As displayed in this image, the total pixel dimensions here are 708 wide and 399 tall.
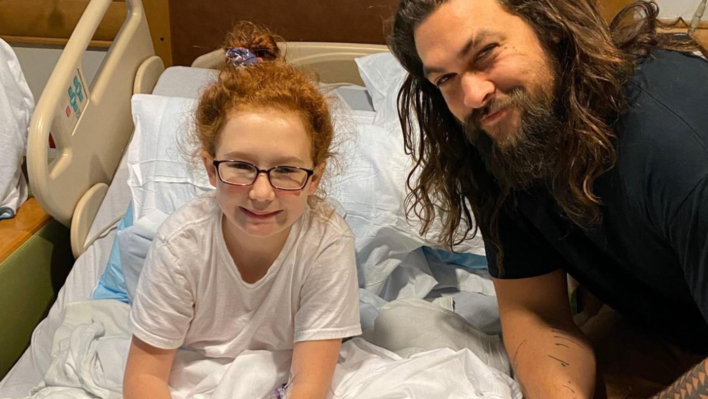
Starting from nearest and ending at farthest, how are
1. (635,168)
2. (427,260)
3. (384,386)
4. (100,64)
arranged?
(635,168), (384,386), (427,260), (100,64)

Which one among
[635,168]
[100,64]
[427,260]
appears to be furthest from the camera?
[100,64]

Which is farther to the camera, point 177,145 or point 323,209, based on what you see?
point 177,145

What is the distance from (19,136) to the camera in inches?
77.4

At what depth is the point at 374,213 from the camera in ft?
5.74

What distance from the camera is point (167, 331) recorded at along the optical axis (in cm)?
125

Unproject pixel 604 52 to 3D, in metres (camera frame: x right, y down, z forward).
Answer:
(0.39, -0.23, 1.10)

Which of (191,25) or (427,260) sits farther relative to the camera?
(191,25)

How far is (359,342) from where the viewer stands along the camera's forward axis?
1415 mm

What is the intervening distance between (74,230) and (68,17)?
1099 millimetres

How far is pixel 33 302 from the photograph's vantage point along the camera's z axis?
1.84 meters

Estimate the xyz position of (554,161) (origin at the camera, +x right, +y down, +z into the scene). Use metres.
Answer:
(0.32, -0.06, 1.15)

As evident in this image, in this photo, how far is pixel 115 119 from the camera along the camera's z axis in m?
2.13

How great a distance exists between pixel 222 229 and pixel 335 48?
1276 mm

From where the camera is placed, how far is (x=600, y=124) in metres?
1.10

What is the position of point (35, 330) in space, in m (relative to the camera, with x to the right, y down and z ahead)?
(-0.72, 0.30, 1.66)

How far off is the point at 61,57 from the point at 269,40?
0.75 meters

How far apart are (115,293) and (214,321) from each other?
47cm

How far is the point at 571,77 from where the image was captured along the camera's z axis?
1.11 m

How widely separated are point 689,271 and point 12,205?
164cm

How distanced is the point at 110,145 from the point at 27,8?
0.86 m

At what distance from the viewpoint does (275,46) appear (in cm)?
130
